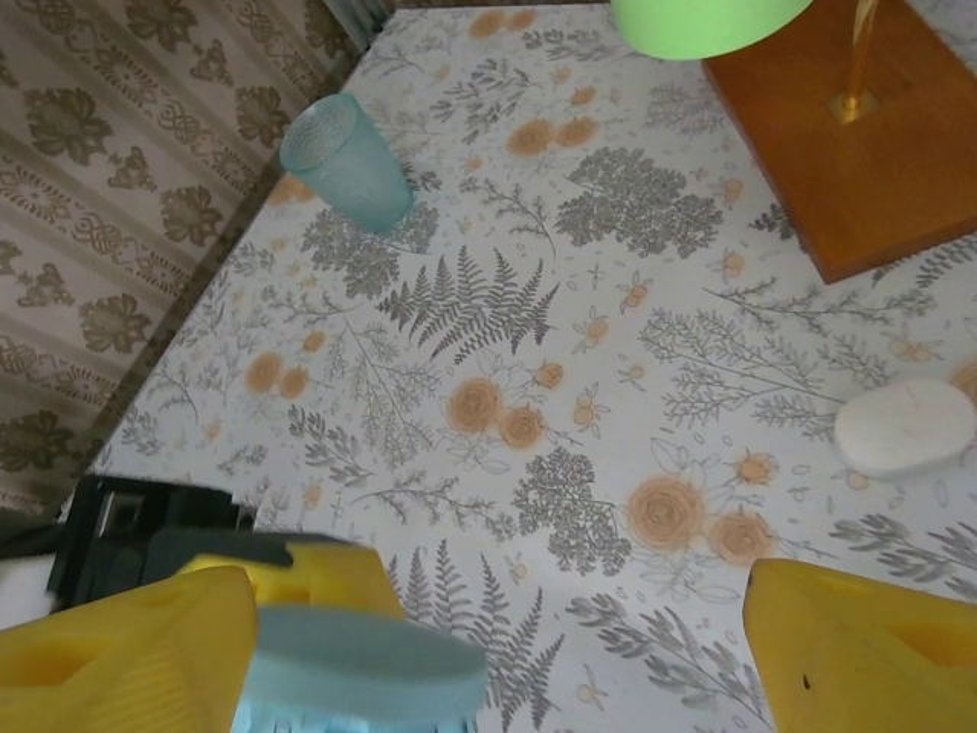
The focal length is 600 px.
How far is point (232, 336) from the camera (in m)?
0.561
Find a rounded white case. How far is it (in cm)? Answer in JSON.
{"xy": [904, 428], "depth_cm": 27.9}
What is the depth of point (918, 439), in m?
0.275
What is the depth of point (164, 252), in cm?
64.4
